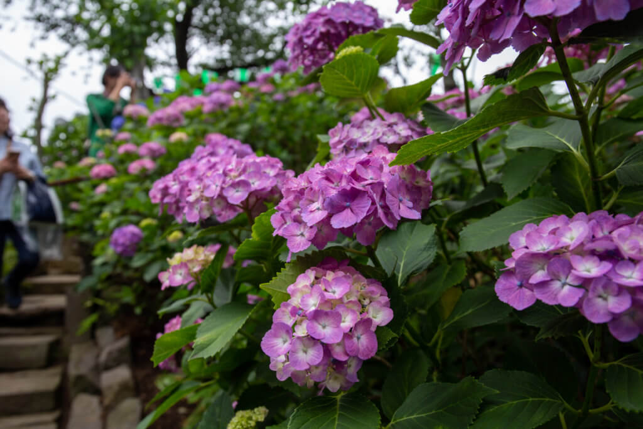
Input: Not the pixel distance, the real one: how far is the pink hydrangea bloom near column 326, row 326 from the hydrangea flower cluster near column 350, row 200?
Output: 15 centimetres
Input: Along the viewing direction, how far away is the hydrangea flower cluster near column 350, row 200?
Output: 69 centimetres
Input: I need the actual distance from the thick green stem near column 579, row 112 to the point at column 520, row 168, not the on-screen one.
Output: 23 centimetres
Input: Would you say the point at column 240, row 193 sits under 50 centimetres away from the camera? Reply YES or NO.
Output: NO
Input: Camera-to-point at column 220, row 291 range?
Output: 95 centimetres
